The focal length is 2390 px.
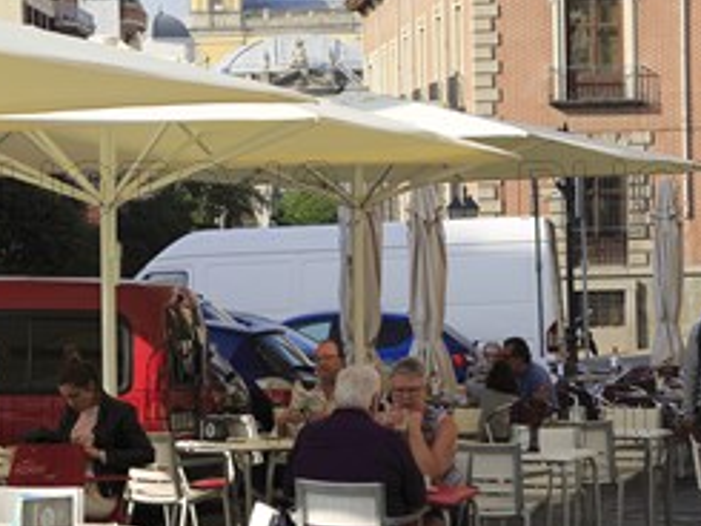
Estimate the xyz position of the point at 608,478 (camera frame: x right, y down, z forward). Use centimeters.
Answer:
(168, 141, 1574)

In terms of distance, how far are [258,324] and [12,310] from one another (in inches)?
248

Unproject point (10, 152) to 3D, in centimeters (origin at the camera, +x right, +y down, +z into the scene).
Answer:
(-240, -78, 1678)

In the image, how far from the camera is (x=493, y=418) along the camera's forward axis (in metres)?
16.5

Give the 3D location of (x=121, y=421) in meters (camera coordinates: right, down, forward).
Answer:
(-1.22, 0.85, 12.76)

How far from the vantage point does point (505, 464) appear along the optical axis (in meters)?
13.3

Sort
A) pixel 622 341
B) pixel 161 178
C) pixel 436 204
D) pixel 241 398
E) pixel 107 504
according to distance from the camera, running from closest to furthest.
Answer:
pixel 107 504, pixel 161 178, pixel 241 398, pixel 436 204, pixel 622 341

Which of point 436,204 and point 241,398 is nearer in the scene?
point 241,398

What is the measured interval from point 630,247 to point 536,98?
13.6ft

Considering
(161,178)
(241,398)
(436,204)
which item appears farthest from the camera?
(436,204)

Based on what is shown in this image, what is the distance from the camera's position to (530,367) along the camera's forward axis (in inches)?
761

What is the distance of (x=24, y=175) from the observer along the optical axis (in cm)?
1568

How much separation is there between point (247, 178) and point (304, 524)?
11.7m

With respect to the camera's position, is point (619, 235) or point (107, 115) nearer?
point (107, 115)

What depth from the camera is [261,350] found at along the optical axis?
21.9 m

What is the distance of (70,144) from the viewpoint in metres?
16.4

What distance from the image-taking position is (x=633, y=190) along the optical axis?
53.5m

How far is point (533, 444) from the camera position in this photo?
15.3 metres

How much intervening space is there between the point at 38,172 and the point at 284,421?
2.36m

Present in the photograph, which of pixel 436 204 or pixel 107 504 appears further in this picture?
pixel 436 204

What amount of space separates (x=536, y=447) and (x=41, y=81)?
19.0 ft

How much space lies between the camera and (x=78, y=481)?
11452mm

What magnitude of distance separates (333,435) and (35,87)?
2.19m
